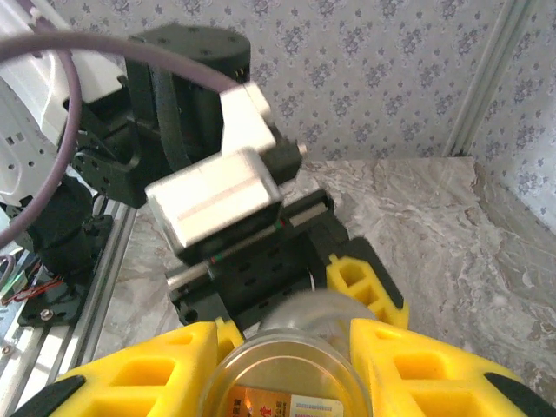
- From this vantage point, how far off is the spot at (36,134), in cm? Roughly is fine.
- 36 centimetres.
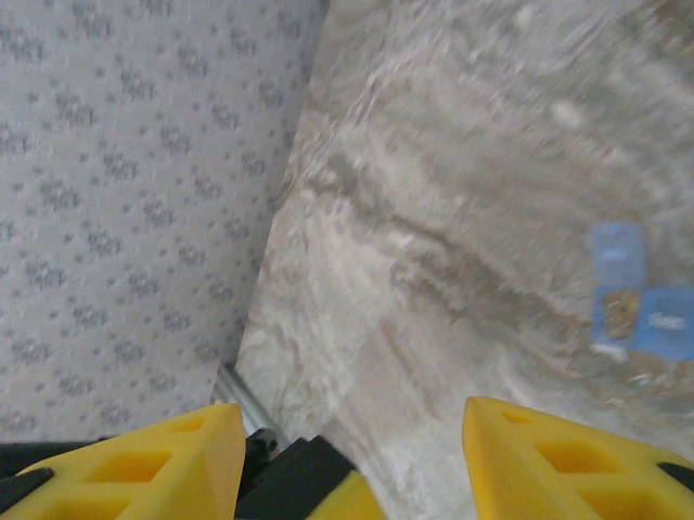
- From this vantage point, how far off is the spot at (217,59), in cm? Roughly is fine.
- 64 centimetres.
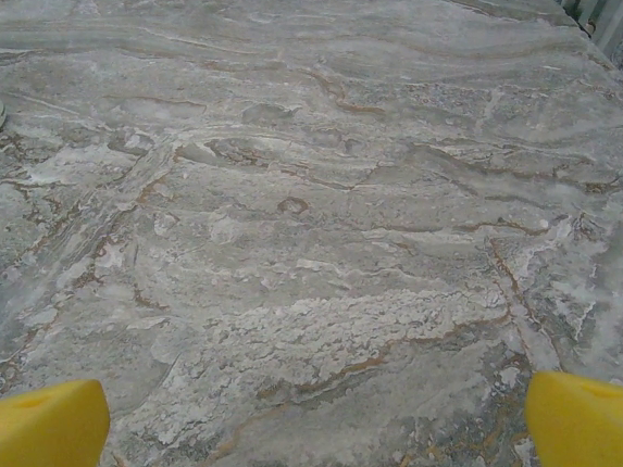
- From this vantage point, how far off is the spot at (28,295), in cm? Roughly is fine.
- 18 centimetres.
